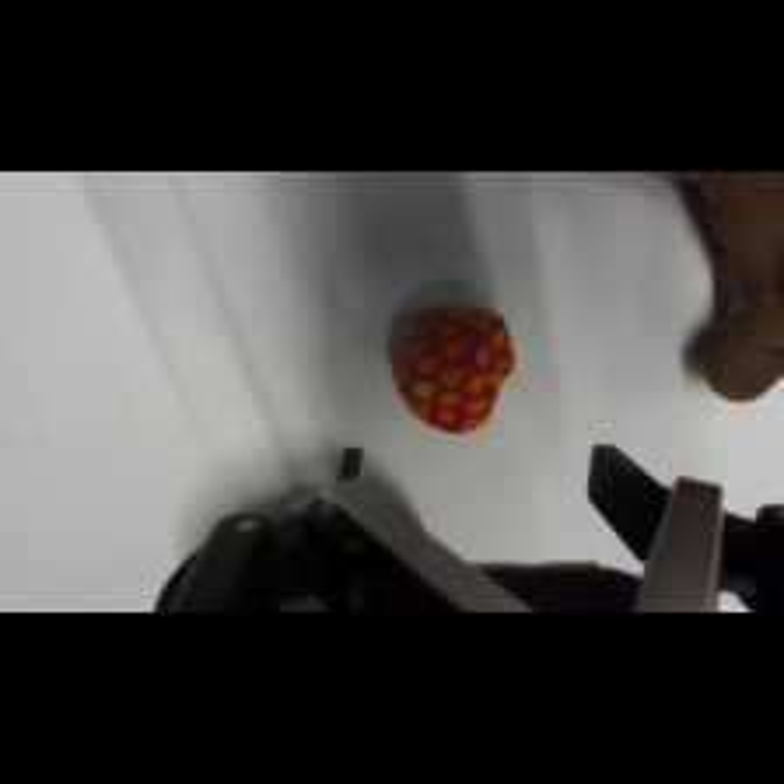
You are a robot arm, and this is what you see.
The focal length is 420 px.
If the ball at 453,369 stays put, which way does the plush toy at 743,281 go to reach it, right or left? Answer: Left.
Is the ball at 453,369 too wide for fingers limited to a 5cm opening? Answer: Yes.
